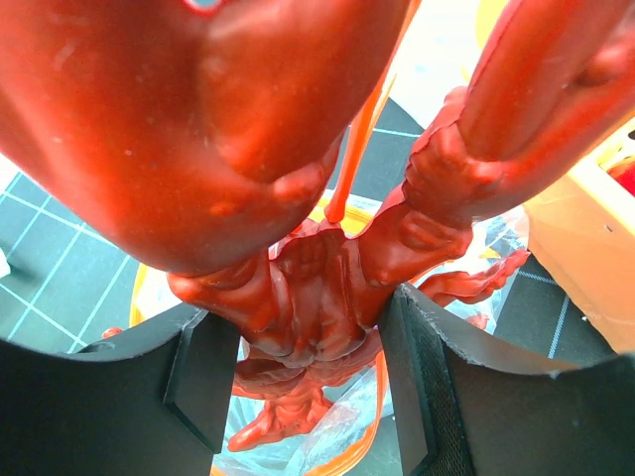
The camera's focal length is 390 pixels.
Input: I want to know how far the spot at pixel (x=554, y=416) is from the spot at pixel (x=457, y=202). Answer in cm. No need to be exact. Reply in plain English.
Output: The distance is about 5 cm.
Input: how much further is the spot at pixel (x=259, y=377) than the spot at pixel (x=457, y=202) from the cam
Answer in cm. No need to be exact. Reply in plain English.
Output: It's 6 cm farther away.
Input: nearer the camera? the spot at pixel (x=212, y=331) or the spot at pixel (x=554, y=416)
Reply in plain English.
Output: That's the spot at pixel (x=554, y=416).
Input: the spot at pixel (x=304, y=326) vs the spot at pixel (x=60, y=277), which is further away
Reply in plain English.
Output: The spot at pixel (x=60, y=277) lies farther out.
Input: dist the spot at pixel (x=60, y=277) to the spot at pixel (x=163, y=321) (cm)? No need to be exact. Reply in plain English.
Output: 47 cm
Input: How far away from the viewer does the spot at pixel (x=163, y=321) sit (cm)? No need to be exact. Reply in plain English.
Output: Estimated at 9 cm.
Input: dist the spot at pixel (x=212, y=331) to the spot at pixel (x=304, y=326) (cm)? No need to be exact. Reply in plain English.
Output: Straight line: 3 cm.
